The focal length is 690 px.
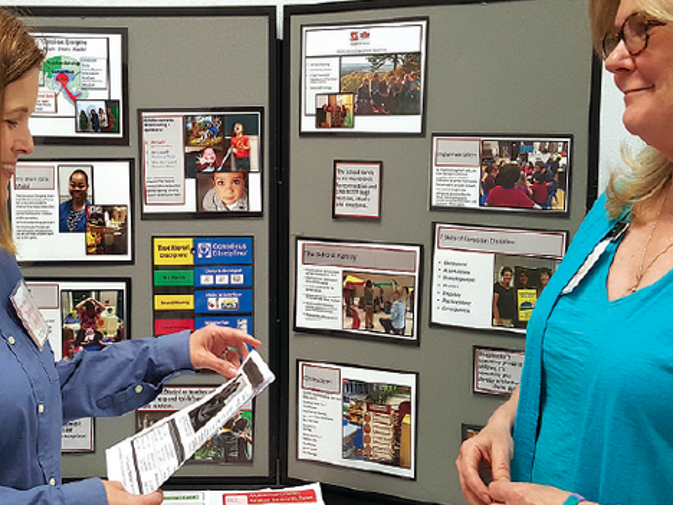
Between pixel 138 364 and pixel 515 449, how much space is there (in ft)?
2.40

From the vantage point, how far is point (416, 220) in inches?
66.4

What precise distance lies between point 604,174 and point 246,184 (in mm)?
903

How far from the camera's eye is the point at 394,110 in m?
1.66

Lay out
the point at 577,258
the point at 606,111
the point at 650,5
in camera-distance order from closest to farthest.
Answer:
1. the point at 650,5
2. the point at 577,258
3. the point at 606,111

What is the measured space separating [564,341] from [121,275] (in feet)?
3.66

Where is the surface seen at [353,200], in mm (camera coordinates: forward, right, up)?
(1719, 38, 130)

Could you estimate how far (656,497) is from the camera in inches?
38.8

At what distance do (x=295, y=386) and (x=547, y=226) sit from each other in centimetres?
75

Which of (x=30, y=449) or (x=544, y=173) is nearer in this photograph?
(x=30, y=449)

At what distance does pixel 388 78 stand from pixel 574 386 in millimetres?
880

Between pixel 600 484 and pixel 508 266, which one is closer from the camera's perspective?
pixel 600 484

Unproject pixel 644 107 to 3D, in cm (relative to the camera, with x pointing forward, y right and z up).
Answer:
(101, 43, 21)

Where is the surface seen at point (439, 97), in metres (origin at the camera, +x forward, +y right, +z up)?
(1.62, 0.24, 0.37)

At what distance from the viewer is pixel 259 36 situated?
5.49ft

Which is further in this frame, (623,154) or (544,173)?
(544,173)

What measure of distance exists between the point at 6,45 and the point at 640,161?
1.04 meters

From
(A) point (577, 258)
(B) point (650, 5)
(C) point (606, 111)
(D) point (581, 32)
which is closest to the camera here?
(B) point (650, 5)

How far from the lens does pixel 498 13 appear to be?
1.55 meters

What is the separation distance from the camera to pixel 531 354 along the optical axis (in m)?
1.17

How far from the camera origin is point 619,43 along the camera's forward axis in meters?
1.05

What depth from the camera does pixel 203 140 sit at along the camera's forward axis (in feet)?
5.58

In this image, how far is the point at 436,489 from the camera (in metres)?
1.74
